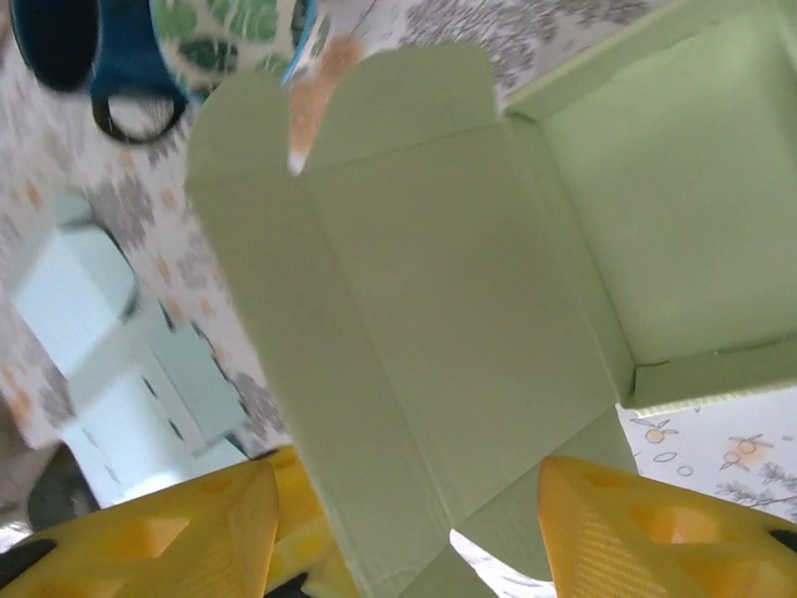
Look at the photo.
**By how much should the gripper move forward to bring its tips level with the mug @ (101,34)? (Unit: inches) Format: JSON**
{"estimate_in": 9.1}

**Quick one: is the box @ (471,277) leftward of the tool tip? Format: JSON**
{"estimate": false}

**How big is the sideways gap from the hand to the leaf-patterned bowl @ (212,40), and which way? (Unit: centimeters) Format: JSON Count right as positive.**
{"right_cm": -11.7}

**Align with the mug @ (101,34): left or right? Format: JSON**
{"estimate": "left"}

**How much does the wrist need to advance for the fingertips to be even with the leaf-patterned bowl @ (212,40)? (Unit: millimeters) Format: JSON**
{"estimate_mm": 271}

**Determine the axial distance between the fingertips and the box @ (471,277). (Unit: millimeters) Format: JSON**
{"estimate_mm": 106}

